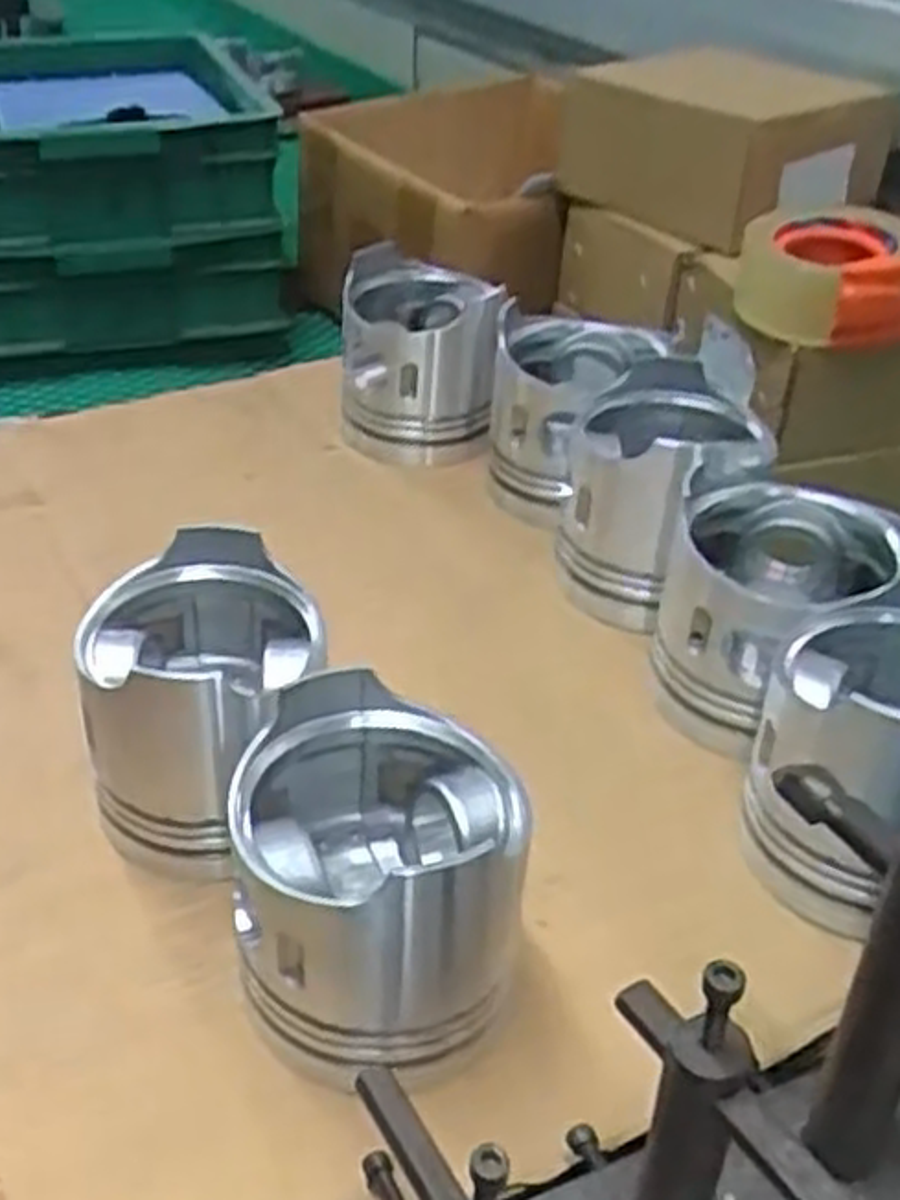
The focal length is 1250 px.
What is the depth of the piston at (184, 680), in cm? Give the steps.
Endpoints: (204, 525), (204, 875)
Physical span ~ 14.8 cm
Span in pixels = 875 - 525 = 350 px
Distance = focal length * physical span / span in pixels = 1250 * 14.8 / 350 = 52.9 cm
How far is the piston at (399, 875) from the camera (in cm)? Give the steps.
Endpoints: (348, 670), (348, 1085)
Physical span ~ 15.3 cm
Span in pixels = 1085 - 670 = 415 px
Distance = focal length * physical span / span in pixels = 1250 * 15.3 / 415 = 46.1 cm
